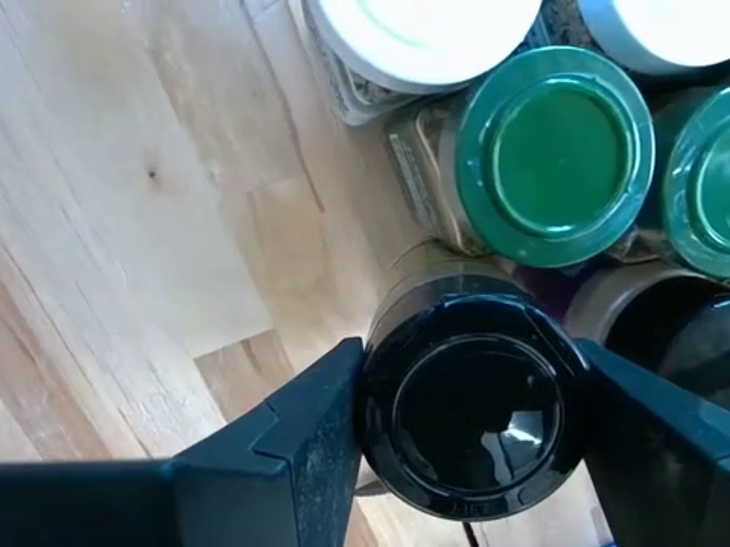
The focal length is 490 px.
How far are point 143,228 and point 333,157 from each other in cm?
9.5

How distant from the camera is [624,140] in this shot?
3.83 inches

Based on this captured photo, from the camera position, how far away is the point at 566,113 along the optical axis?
9.6 cm

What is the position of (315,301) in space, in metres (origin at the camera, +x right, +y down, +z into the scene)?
(-0.024, 0.014, 0.258)

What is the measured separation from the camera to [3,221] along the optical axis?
9.41 inches

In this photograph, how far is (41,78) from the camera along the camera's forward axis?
22.7cm

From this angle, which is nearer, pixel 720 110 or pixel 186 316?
pixel 720 110

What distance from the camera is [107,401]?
0.262 m

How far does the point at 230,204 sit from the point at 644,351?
0.193 meters

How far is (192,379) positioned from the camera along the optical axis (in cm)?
26.3

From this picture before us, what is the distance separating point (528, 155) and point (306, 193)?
0.160m

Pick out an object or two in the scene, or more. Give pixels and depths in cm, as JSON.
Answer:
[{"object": "black-lidded jar", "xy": [470, 409], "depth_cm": 8.7}]

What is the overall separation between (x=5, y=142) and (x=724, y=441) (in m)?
0.276

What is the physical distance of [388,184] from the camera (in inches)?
9.74

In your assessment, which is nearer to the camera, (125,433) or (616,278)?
(616,278)

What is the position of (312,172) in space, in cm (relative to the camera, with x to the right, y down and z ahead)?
(-2.4, -4.9, 24.3)

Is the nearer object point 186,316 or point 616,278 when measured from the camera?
point 616,278

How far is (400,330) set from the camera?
0.291ft
